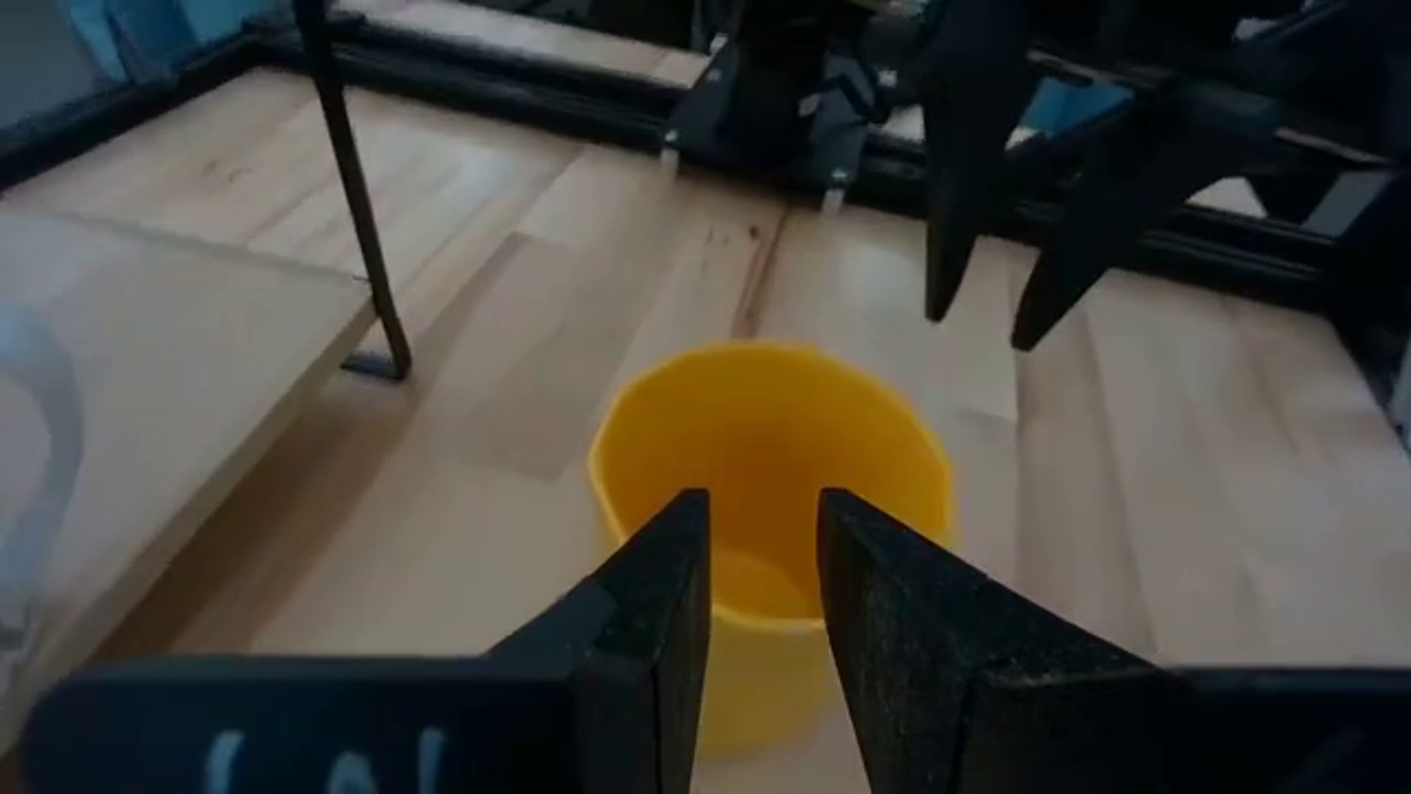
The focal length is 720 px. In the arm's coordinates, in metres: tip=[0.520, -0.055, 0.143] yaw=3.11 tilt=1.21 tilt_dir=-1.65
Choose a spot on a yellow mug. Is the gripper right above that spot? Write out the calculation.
Yellow mug: at (757, 422)
Spot straight below the gripper: below the picture
Offset right in the picture ≈ 0.011 m
Offset up in the picture ≈ 0.088 m
Picture right, in the arm's axes = (cos(yaw), sin(yaw)) = (cos(3.11), sin(3.11)) = (-1.000, 0.032)
Picture up, in the arm's axes = (-sin(yaw), cos(yaw)) = (-0.032, -1.000)
Move = offset right × picture right + offset up × picture up = 0.011 × (-1.000, 0.032) + 0.088 × (-0.032, -1.000) = (-0.014, -0.088) m
Target = tip + move = (0.520, -0.055) + (-0.014, -0.088) = (0.506, -0.143) m
Distance to move = √((-0.014)² + (-0.088)²) = 0.089 m
Lined up (within 0.02 m)? 0.089 ≥ 0.02, so no
